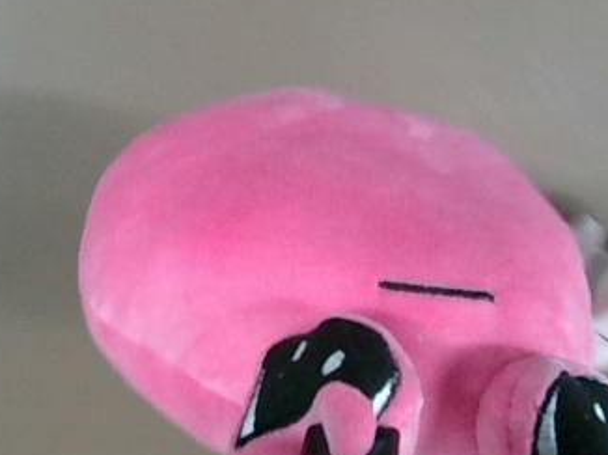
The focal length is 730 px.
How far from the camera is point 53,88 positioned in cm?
52.7

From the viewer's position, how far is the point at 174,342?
0.654 feet

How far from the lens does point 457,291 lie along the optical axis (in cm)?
19.3

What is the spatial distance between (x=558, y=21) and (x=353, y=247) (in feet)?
1.469

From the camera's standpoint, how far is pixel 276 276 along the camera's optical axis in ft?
0.641

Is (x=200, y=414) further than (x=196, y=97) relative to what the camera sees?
No

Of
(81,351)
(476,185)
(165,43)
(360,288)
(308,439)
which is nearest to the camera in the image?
(308,439)

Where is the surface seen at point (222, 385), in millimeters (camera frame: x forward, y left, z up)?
(193, 21, -41)

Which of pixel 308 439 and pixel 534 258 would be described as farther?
pixel 534 258

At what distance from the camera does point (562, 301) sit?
20.0 cm

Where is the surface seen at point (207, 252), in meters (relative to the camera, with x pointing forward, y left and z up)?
(0.200, 0.025, -0.007)

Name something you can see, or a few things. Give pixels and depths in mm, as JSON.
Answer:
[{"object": "toy", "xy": [332, 254], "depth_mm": 196}]

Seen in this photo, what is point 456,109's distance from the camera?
566 millimetres

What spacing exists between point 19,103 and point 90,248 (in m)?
0.354

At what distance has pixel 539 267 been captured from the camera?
20.2 cm

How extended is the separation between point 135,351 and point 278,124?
79 mm

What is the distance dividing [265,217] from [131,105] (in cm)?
36.3

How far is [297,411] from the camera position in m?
0.161
